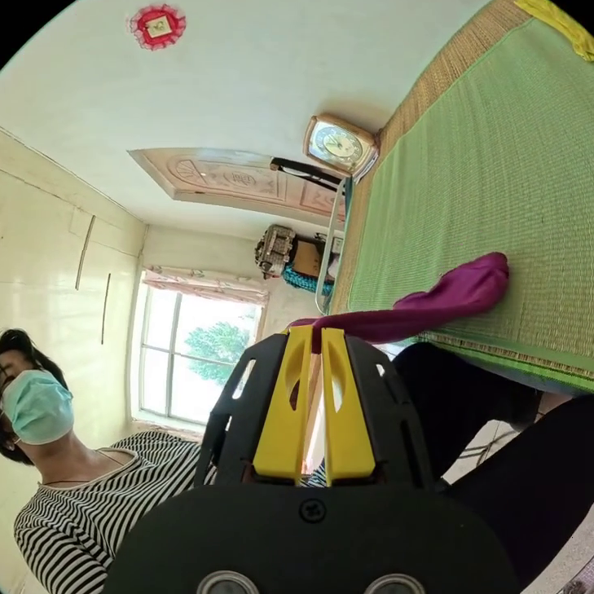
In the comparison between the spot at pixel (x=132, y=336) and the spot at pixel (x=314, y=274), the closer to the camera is the spot at pixel (x=314, y=274).
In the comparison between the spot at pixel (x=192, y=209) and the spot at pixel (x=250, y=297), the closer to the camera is the spot at pixel (x=192, y=209).
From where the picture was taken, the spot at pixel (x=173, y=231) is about 3.48 meters away.
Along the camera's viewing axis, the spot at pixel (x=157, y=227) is 3.46 meters out.
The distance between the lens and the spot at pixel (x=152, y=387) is 3.69 meters.
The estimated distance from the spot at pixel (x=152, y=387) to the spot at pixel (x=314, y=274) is 3.71 meters.
